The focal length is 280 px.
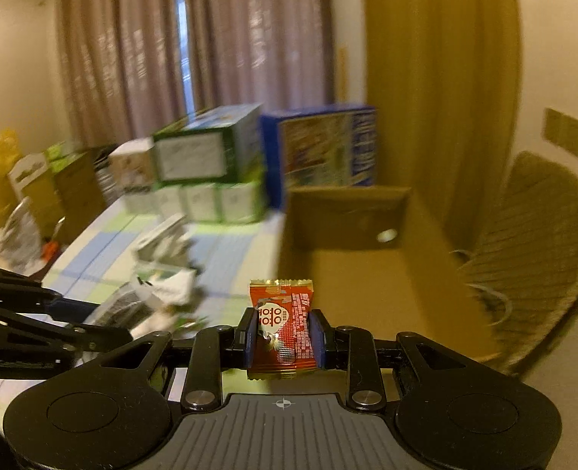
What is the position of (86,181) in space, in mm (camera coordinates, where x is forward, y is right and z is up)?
(1238, -1084, 300)

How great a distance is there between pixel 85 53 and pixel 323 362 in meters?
2.17

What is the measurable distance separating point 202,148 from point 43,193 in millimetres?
1065

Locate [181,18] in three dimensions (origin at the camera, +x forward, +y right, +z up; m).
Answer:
(1.142, -0.570, 1.190)

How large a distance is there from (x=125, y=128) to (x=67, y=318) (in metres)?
1.72

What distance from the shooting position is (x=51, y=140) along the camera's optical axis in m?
1.45

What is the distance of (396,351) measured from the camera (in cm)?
8.2

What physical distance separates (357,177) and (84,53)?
1.93 meters

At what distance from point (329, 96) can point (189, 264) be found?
1.25 meters

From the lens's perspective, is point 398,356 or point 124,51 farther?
point 124,51

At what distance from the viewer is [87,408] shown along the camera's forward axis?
0.04 meters

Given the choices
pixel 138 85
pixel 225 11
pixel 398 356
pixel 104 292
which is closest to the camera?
pixel 398 356

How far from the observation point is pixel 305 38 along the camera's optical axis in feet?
4.06

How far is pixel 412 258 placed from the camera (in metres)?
0.45

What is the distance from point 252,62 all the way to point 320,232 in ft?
4.04

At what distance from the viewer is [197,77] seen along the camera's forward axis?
4.400 ft

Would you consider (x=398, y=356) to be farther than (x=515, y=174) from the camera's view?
No

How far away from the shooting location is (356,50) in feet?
2.28

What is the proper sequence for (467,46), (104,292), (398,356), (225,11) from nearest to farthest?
1. (398,356)
2. (104,292)
3. (467,46)
4. (225,11)

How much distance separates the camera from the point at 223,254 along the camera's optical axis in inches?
21.51

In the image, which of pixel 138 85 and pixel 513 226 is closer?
pixel 513 226

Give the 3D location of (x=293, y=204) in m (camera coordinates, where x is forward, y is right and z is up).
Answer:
(0.484, 0.008, 0.052)

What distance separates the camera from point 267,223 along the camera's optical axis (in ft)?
2.08
